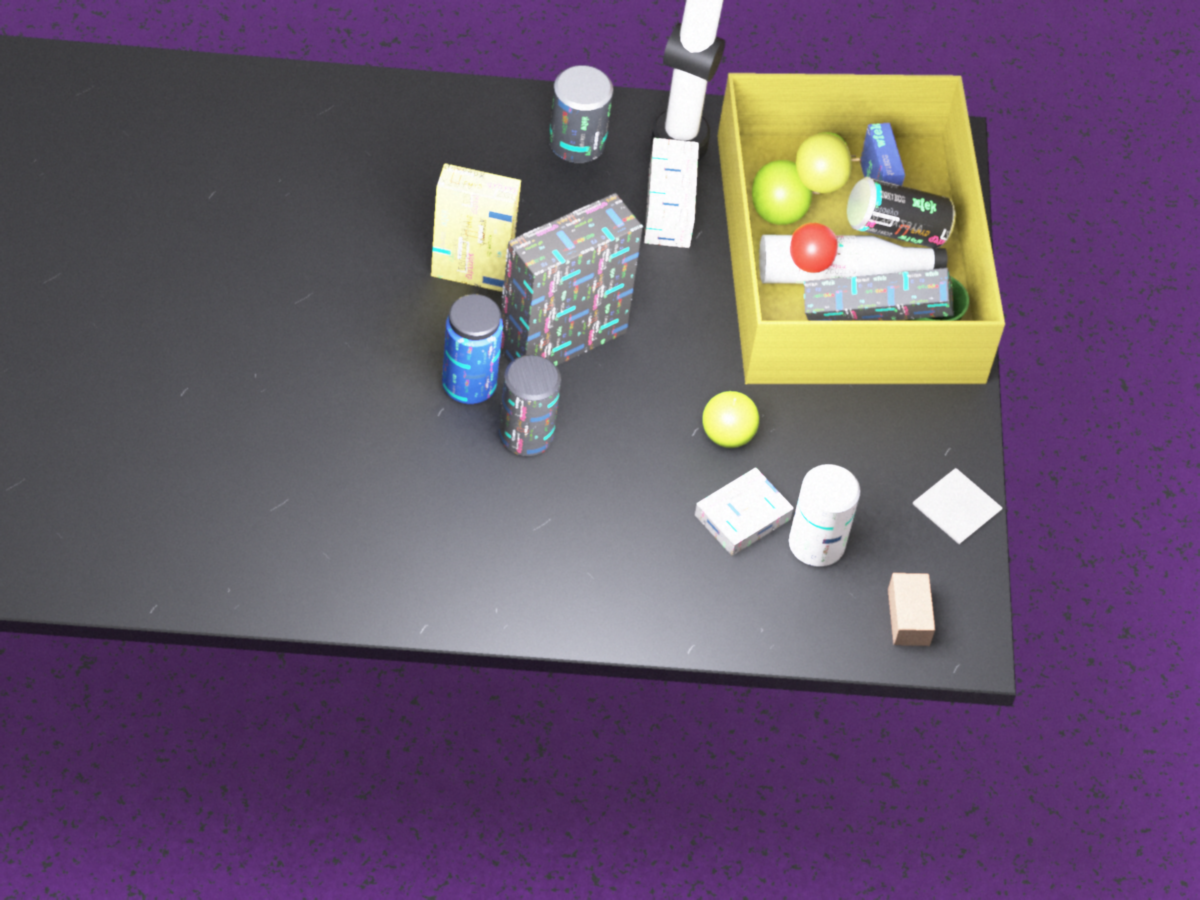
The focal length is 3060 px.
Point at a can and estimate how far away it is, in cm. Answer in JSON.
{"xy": [529, 405], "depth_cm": 356.4}
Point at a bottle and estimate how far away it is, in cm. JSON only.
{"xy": [849, 261], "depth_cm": 379.8}
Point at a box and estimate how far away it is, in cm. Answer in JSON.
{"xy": [881, 155], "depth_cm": 387.6}
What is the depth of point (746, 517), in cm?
359.8
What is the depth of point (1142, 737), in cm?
427.6
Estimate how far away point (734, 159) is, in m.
3.83
